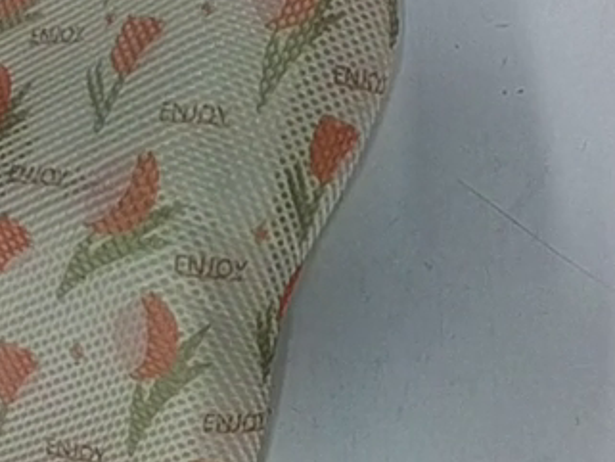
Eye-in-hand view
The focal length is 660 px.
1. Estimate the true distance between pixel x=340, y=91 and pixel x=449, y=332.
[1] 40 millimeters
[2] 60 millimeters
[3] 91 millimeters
[3] 91 millimeters
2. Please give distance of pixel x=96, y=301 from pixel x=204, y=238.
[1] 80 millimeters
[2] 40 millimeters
[2] 40 millimeters
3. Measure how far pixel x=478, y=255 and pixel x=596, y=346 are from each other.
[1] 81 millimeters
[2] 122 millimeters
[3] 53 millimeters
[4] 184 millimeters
[3] 53 millimeters
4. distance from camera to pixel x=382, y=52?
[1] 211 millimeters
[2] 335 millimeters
[1] 211 millimeters
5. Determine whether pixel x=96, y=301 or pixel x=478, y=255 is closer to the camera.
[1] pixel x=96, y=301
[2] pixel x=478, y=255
[1] pixel x=96, y=301
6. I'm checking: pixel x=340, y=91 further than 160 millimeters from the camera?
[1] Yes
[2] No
[1] Yes
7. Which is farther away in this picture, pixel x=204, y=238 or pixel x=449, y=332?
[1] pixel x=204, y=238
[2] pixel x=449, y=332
[2] pixel x=449, y=332
